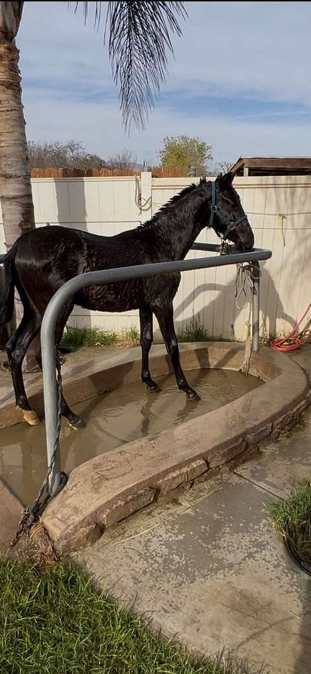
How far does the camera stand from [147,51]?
393 centimetres

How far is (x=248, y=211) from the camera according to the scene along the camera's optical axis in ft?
18.9

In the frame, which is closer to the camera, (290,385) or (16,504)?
(16,504)

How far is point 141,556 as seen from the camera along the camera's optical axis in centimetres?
211

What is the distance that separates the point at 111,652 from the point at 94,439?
1893 mm

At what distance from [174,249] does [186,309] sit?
2269 millimetres

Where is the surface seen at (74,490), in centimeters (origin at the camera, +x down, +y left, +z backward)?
(78, 41, -232)

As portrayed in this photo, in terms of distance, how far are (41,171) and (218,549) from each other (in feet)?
16.7

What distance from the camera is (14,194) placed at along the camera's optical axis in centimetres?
446

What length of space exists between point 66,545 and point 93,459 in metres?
0.54

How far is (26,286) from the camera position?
10.9 ft

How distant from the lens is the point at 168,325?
3920mm

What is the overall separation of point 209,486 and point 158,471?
1.27ft

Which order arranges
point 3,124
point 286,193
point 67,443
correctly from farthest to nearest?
point 286,193 → point 3,124 → point 67,443

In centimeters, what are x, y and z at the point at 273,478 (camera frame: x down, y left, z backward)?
(85, -72, -279)

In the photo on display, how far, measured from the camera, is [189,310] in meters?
6.09

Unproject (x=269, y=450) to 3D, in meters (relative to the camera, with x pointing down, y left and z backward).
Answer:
(0.76, -0.77, -3.10)

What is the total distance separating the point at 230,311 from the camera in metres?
6.04

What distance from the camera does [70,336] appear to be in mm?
5944

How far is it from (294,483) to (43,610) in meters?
1.61

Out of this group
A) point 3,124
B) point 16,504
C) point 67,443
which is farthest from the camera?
point 3,124

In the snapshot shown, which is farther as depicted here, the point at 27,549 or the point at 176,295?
the point at 176,295

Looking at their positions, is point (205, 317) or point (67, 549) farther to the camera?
point (205, 317)
